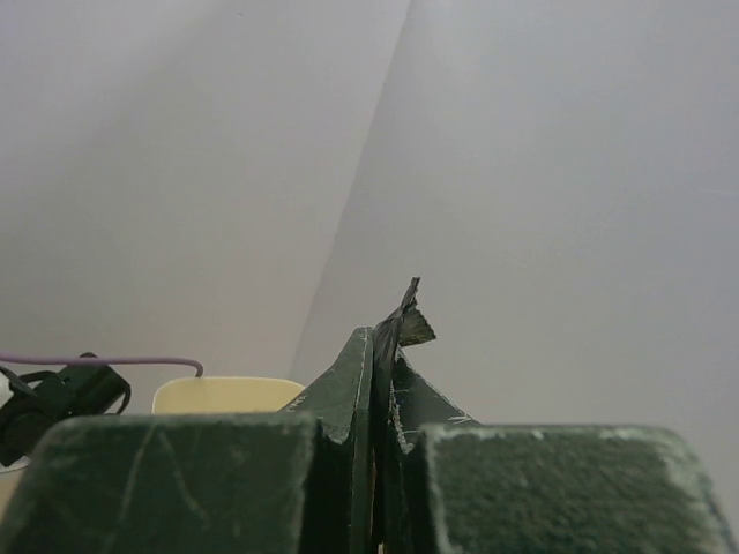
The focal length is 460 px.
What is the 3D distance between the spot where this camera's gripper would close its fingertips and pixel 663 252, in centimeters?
50.0

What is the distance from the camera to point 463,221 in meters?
0.713

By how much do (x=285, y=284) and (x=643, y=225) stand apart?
24.75 inches

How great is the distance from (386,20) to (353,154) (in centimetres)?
23.3

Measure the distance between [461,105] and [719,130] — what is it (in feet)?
1.154

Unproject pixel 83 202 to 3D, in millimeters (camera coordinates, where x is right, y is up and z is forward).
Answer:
(-399, 110, 607)

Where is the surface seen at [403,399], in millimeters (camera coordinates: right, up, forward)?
(5, -22, 87)

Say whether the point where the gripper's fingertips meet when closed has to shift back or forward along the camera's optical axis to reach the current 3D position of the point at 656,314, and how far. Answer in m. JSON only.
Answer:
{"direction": "forward", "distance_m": 0.377}

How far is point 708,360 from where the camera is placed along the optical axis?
0.490m

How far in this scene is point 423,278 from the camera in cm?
76.9

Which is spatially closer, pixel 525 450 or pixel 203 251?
pixel 525 450

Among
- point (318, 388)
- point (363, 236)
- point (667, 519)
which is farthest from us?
point (363, 236)

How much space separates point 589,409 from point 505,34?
0.539 m

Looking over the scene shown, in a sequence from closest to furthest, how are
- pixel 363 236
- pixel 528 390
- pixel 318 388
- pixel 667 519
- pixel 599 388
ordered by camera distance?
pixel 667 519, pixel 318 388, pixel 599 388, pixel 528 390, pixel 363 236

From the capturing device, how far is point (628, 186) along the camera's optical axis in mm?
545

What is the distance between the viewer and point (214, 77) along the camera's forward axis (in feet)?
2.101

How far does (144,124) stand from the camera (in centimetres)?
61.2

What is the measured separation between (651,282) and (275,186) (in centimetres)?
58.8

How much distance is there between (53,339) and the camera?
0.662 m

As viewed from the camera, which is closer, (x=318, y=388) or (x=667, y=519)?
(x=667, y=519)

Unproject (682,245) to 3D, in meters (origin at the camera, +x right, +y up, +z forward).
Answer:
(0.343, 0.044, 0.507)

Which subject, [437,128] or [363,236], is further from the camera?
[363,236]

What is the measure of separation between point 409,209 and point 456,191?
0.326 feet

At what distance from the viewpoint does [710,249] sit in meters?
0.488

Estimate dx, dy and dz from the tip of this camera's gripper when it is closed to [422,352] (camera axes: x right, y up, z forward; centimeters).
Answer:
(7.5, -9.8, 62.1)

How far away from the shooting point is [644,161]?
0.532 metres

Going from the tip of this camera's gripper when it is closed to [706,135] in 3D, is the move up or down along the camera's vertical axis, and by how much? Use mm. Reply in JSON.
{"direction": "up", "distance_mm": 180}
